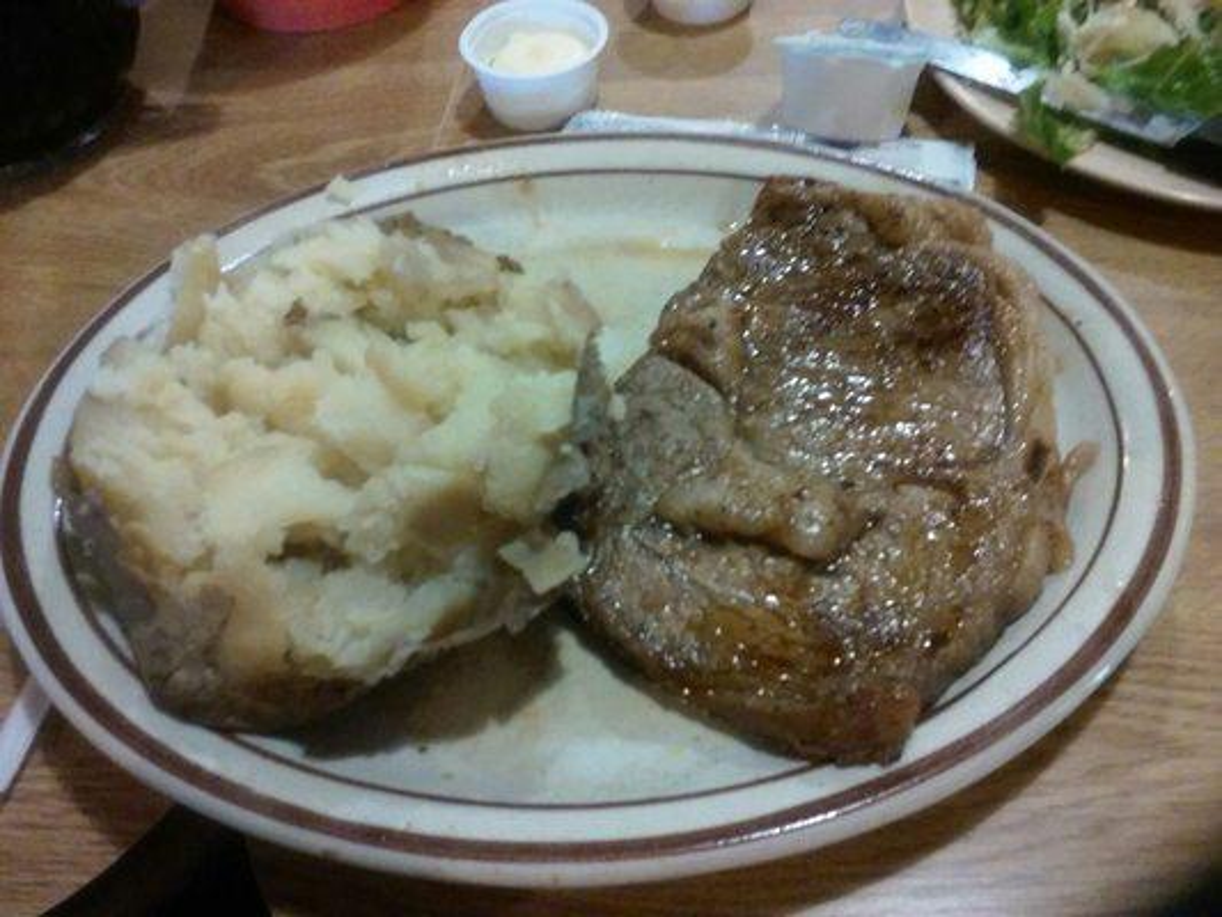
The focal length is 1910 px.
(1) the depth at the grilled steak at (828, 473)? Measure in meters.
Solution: around 0.534 m
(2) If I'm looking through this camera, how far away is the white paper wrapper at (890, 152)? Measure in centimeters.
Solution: around 70.1 cm
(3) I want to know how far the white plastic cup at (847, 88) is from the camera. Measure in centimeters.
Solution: around 69.7 cm
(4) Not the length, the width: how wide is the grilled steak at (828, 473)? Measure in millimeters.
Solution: around 144 mm
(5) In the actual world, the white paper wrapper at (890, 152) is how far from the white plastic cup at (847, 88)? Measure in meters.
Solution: around 0.028 m
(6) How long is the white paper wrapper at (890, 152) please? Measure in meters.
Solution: around 0.148 m
